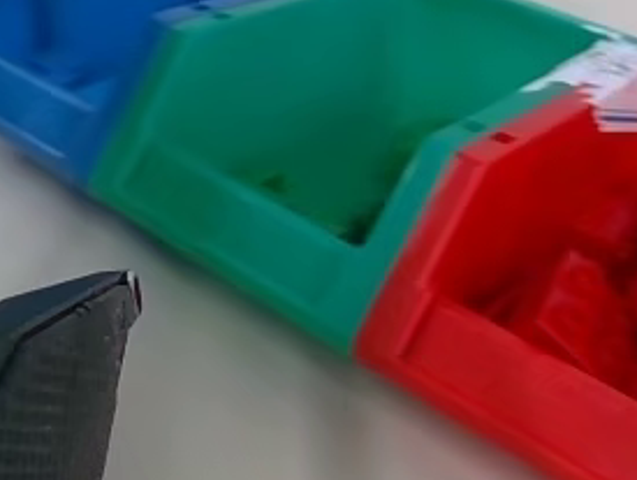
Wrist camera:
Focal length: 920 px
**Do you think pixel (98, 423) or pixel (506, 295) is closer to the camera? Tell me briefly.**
pixel (98, 423)

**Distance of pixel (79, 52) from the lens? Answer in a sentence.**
It's roughly 16.5 inches from the lens.

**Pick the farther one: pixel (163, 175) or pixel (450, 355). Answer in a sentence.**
I'd go with pixel (163, 175).

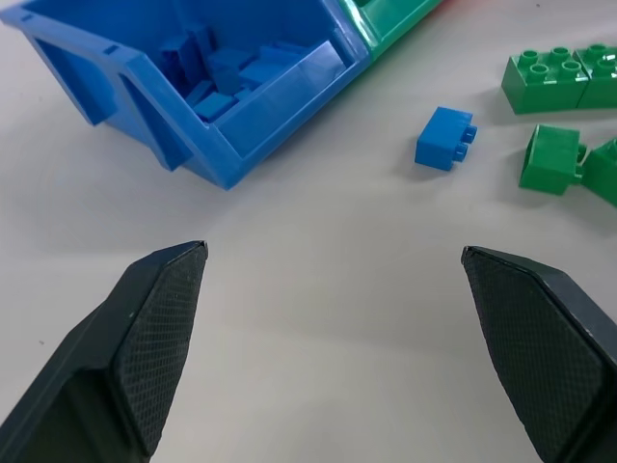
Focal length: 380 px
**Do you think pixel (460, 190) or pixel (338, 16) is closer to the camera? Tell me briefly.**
pixel (460, 190)

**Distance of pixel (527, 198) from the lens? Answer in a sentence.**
It's roughly 6.7 inches from the lens.

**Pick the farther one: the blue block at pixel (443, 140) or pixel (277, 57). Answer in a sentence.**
I'd go with pixel (277, 57).

